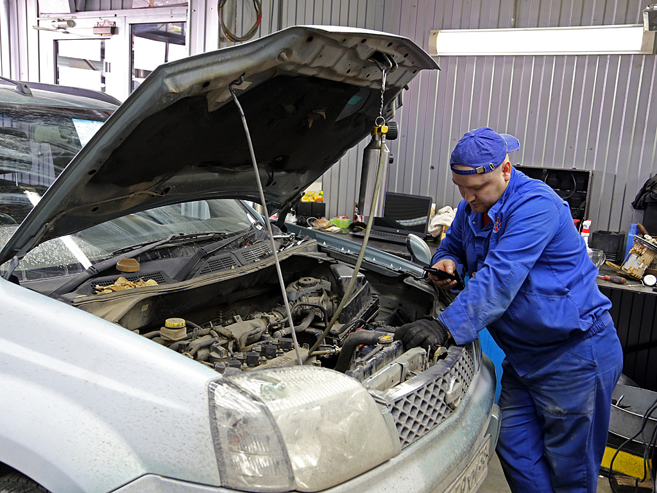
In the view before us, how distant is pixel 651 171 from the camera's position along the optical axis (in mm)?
4668

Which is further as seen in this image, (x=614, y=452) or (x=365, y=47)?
(x=614, y=452)

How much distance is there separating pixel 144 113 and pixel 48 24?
649 cm

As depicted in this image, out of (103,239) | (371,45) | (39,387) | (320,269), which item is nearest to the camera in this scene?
(39,387)

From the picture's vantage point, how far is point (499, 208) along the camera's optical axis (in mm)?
2064

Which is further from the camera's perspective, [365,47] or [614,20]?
[614,20]

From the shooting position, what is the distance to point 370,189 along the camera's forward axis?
6.32 ft

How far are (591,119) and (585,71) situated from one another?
0.46 m

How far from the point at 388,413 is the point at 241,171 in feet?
4.37

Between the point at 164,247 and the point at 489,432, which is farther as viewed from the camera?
the point at 164,247

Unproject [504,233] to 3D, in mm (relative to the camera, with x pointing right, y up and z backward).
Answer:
(686, 51, -1977)

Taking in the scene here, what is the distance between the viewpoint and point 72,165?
1401mm

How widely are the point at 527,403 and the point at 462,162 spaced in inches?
42.6

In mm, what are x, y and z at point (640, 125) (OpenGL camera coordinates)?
(2881, 1116, -4684)

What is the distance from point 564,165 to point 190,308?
431 centimetres

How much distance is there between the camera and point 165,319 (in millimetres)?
1927

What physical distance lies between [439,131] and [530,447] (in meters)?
4.03

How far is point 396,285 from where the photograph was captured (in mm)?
2678

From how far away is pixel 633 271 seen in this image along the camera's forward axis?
372 cm

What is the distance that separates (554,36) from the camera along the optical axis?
191 inches

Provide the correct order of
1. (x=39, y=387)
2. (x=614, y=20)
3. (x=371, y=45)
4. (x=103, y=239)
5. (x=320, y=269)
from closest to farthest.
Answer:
(x=39, y=387)
(x=371, y=45)
(x=103, y=239)
(x=320, y=269)
(x=614, y=20)

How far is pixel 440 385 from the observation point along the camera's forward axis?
5.19 feet

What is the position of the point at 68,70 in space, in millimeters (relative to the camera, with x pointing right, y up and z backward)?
(-3370, 2287, -6590)
